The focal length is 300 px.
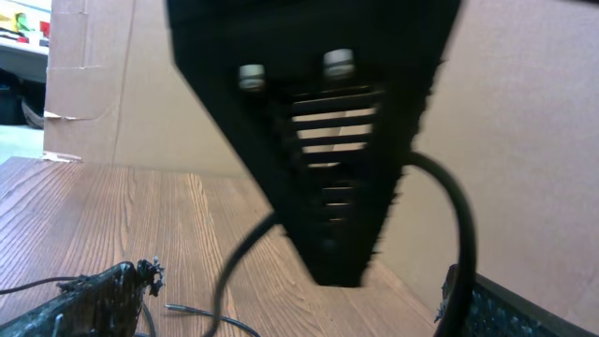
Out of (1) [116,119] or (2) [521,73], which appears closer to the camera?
(2) [521,73]

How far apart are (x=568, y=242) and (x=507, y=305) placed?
0.492m

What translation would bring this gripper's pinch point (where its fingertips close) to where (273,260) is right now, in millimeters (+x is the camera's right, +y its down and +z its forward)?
(-46, 152, 510)

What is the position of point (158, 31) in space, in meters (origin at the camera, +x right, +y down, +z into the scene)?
(-0.342, -0.335, 0.746)

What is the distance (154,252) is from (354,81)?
0.557 metres

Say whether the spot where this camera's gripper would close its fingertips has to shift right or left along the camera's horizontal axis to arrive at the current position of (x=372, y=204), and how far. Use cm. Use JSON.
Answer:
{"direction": "right", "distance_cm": 2.0}

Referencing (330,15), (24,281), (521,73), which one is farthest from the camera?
(521,73)

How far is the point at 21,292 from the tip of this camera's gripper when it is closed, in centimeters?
48.2

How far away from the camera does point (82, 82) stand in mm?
731

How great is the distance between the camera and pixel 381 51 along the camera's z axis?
6.4 cm

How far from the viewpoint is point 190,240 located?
594mm

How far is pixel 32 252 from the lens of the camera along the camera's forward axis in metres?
0.457

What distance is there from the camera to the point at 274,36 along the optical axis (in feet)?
0.225

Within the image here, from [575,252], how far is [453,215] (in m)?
0.189

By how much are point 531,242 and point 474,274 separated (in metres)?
0.497

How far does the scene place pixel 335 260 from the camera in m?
0.087

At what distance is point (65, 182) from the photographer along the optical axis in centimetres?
66.5

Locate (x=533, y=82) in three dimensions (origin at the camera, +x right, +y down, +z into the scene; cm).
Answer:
(38.7, -13.7, 49.1)

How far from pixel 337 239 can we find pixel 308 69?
4.6 centimetres

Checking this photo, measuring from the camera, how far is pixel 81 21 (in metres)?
0.693

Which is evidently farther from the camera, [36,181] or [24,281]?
[36,181]

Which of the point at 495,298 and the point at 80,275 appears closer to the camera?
the point at 495,298

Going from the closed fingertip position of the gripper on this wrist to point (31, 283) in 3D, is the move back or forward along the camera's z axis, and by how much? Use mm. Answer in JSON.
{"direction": "forward", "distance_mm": 312}

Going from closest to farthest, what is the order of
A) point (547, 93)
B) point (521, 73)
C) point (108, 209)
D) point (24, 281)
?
point (24, 281) < point (547, 93) < point (521, 73) < point (108, 209)

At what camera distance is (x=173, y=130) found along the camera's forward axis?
84.4 cm

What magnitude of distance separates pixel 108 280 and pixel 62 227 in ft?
1.915

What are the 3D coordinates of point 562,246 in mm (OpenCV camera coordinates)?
(376, 113, 426)
